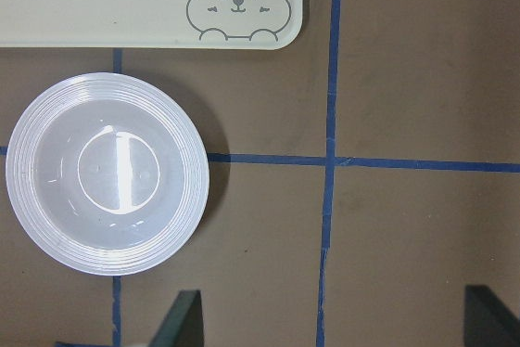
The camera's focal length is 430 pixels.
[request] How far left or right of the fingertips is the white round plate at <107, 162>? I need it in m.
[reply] 0.230 meters to the left.
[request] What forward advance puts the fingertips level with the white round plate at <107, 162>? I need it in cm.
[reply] 33.2 centimeters.
